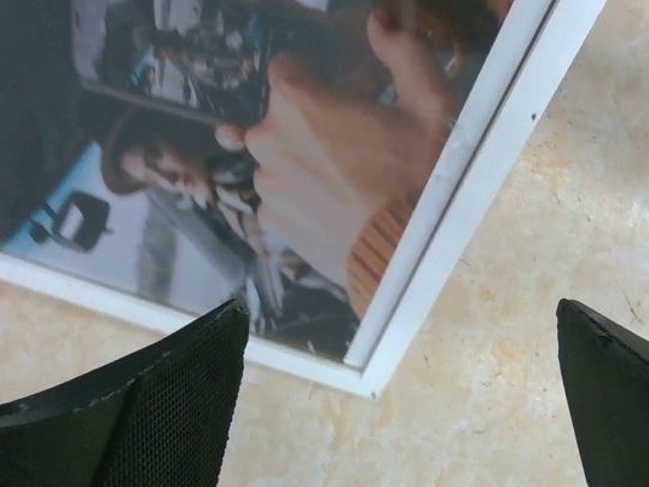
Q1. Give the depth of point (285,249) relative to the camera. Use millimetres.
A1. Roughly 357 mm.

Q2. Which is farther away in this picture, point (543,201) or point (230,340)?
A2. Point (543,201).

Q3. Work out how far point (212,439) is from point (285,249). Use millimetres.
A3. 235 mm

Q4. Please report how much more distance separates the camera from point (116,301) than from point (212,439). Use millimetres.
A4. 313 mm.

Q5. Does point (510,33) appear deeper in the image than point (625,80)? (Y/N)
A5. N.

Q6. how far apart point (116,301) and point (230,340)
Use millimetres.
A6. My estimate is 331 mm.

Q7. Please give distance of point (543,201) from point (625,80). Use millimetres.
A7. It comes to 127 mm.

